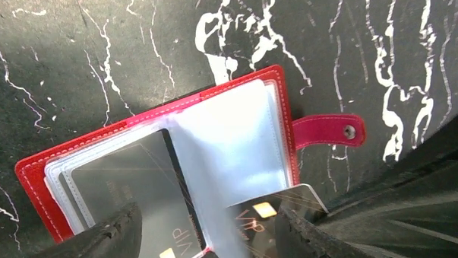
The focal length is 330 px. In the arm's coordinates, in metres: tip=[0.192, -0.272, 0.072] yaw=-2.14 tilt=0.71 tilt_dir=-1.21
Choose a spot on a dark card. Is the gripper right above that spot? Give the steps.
Dark card: pixel (134, 175)
Spot straight below the gripper: (173, 181)
Gap right in the image ≈ -0.022 m
Gap up in the image ≈ 0.007 m
Image right, in the arm's axes = (cos(yaw), sin(yaw)) = (cos(-2.14), sin(-2.14)) = (-0.539, -0.842)
Image up, in the arm's axes = (-sin(yaw), cos(yaw)) = (0.842, -0.539)
Move = gap right × image right + gap up × image up = -0.022 × (-0.539, -0.842) + 0.007 × (0.842, -0.539) = (0.018, 0.015) m
New position = tip + move = (0.192, -0.272) + (0.018, 0.015) = (0.210, -0.257) m
Length of the move = √(0.018² + 0.015²) = 0.023 m
Lined up (within 0.02 m)? 0.023 ≥ 0.02, so no
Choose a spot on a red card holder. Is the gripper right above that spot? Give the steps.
Red card holder: pixel (317, 129)
Spot straight below the gripper: (173, 181)
Gap right in the image ≈ 0.109 m
Gap up in the image ≈ 0.019 m
Image right, in the arm's axes = (cos(yaw), sin(yaw)) = (cos(-2.14), sin(-2.14)) = (-0.539, -0.842)
Image up, in the arm's axes = (-sin(yaw), cos(yaw)) = (0.842, -0.539)
Move = gap right × image right + gap up × image up = 0.109 × (-0.539, -0.842) + 0.019 × (0.842, -0.539) = (-0.043, -0.102) m
New position = tip + move = (0.192, -0.272) + (-0.043, -0.102) = (0.149, -0.374) m
Length of the move = √((-0.043)² + (-0.102)²) = 0.111 m
Lined up (within 0.02 m)? 0.111 ≥ 0.02, so no
